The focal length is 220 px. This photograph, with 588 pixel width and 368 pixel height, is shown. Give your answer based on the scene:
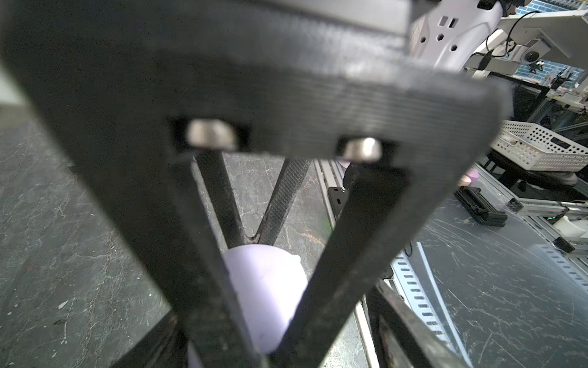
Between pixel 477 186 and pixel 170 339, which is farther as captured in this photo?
pixel 477 186

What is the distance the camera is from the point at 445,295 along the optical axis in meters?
0.362

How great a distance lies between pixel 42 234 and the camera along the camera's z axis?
12.24 inches

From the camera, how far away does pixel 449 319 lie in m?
0.335

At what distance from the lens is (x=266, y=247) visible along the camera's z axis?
0.106m

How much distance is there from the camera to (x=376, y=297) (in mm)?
96

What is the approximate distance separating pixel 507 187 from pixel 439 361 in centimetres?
137.5

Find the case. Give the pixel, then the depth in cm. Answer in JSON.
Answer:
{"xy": [266, 285], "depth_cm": 8.2}

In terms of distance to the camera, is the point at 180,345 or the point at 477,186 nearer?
the point at 180,345

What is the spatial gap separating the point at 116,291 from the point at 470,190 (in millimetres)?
744

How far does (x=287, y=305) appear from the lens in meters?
0.075

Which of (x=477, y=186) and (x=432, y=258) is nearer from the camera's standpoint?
(x=432, y=258)

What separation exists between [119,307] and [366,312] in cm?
32.2

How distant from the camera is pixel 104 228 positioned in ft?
1.099

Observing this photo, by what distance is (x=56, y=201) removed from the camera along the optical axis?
0.352 metres

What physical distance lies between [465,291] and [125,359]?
471 millimetres

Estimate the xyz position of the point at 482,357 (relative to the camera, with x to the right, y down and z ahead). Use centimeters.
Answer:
(25.1, 21.6, 30.4)

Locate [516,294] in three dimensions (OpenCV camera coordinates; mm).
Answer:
(384, 177, 389)
